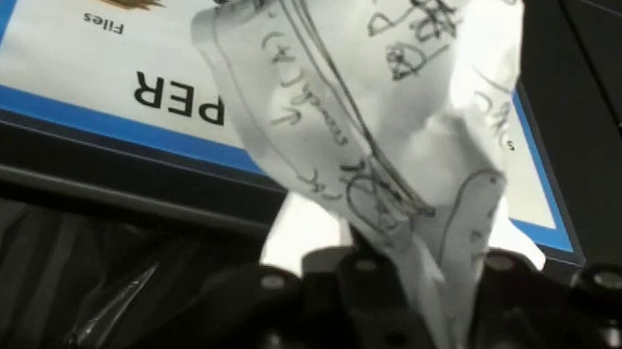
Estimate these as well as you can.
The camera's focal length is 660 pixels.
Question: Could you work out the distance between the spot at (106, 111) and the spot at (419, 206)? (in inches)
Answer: 6.2 inches

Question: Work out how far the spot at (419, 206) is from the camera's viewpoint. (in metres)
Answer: 0.134 metres

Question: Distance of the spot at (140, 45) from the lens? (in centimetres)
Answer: 27.8 centimetres

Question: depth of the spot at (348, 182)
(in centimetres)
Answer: 13.9 centimetres

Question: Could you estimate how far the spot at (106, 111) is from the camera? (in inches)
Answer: 9.9 inches

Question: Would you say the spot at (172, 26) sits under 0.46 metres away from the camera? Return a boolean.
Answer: True

